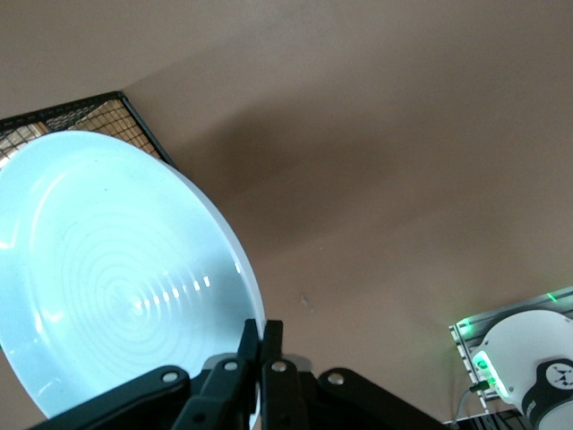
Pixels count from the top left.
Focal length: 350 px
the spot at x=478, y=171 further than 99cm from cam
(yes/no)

no

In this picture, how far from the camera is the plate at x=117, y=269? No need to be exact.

18cm

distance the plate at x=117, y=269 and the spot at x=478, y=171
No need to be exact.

45cm

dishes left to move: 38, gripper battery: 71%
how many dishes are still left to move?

there are 38 dishes left to move.

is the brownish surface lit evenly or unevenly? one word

unevenly

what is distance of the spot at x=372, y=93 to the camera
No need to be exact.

42cm

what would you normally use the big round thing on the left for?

it looks like a plate or shallow dish, which is normally used for serving or holding food.

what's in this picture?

a black gripper is up against a shiny, pale blue-white round dish, with a black wire mesh basket behind it and a white device with a green light off to the right, all on a plain brownish surface.

